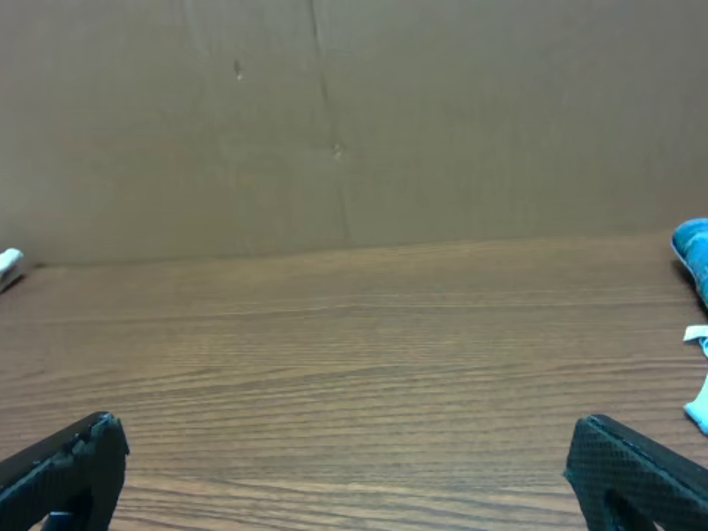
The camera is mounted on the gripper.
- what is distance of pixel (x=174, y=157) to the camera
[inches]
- About 24 inches.
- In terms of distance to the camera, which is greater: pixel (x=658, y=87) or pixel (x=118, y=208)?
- Pixel (x=118, y=208).
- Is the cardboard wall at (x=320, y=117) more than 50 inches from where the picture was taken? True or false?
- False.
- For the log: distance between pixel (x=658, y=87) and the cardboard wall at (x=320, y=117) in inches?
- About 15 inches.
